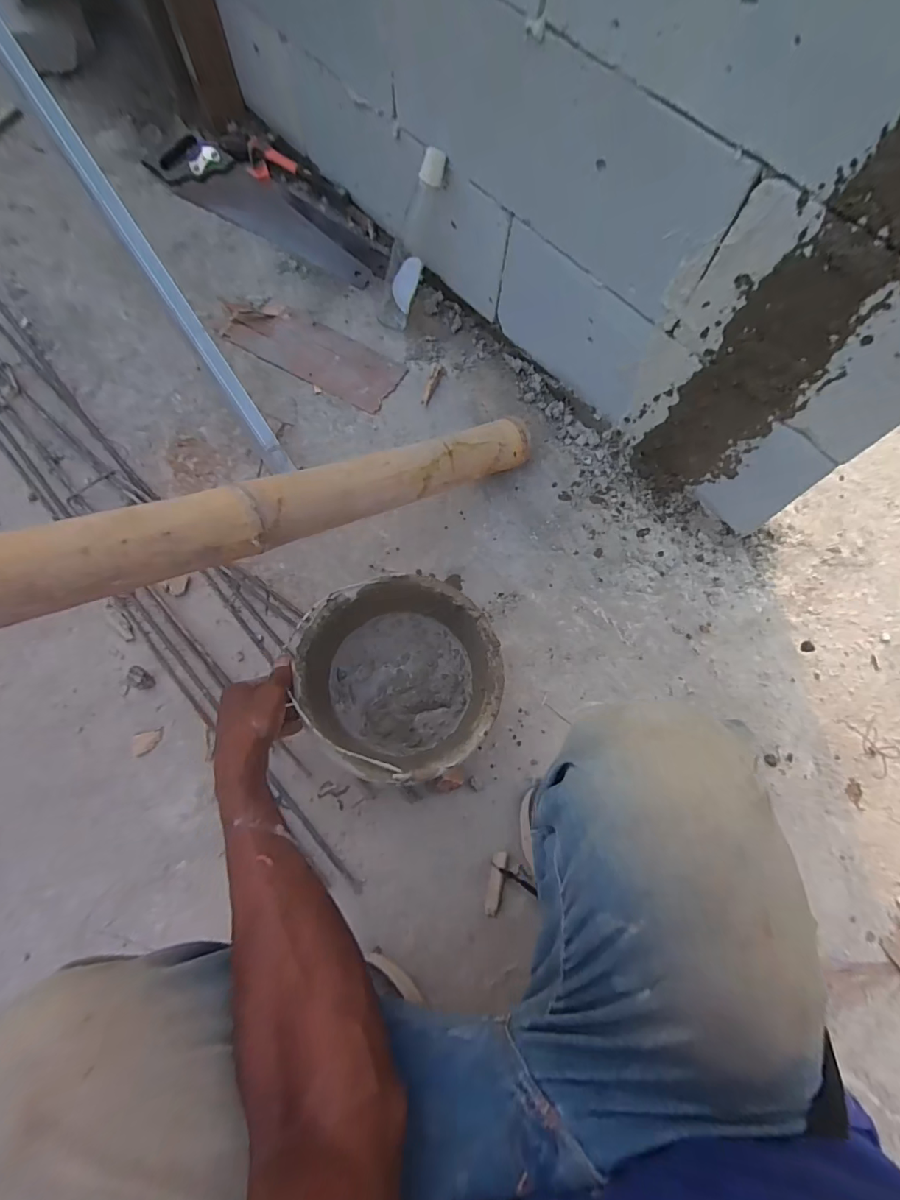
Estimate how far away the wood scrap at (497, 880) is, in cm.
64.3
